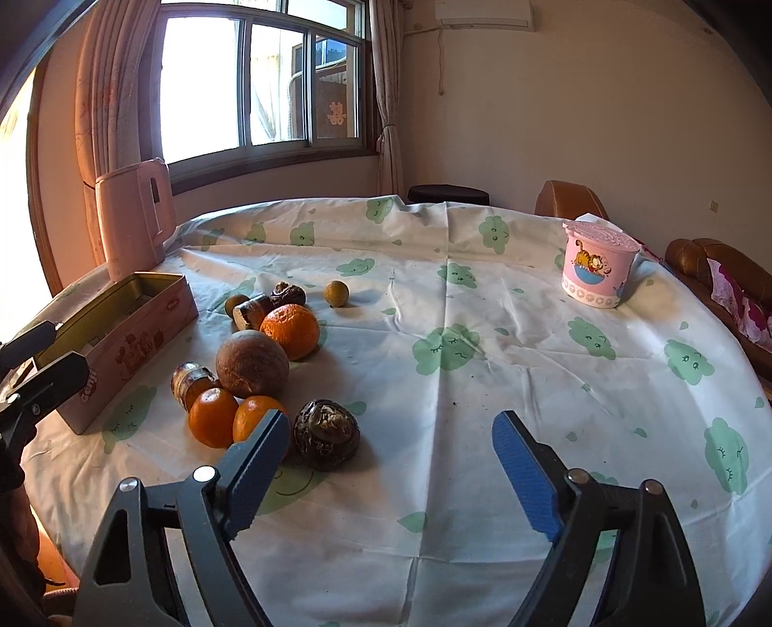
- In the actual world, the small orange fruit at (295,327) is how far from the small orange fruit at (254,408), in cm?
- 7.9 cm
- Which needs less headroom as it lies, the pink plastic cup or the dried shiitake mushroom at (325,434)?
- The dried shiitake mushroom
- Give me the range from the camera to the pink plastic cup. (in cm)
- 25.9 cm
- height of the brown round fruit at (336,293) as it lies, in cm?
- 1.9 cm
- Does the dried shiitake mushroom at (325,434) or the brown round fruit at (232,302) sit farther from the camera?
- The brown round fruit
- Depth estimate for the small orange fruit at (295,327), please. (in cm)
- 20.6 cm
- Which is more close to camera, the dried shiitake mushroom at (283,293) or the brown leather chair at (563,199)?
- The dried shiitake mushroom
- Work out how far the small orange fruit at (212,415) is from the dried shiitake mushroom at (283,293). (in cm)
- 15.3 cm
